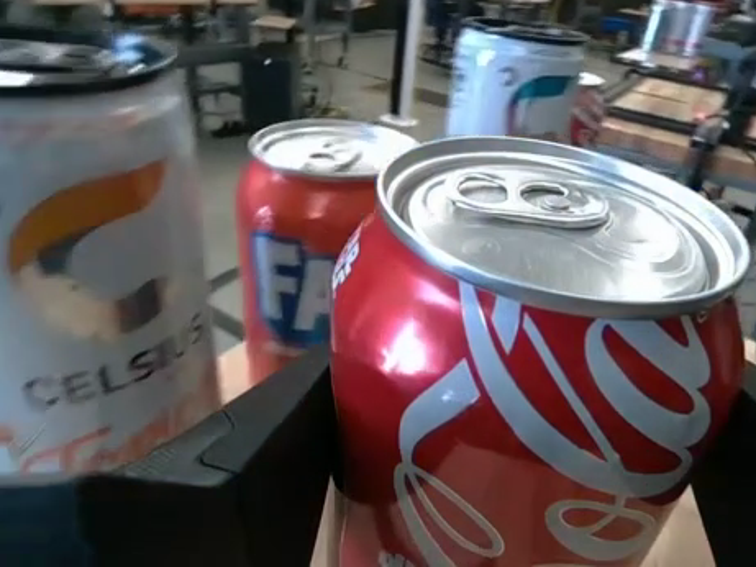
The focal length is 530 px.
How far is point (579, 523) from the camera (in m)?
0.072
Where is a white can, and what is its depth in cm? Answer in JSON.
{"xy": [517, 59], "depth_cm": 21.7}
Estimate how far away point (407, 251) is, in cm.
7.0
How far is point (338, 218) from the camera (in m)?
0.156
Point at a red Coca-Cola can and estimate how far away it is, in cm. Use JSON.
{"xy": [591, 108], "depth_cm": 32.5}
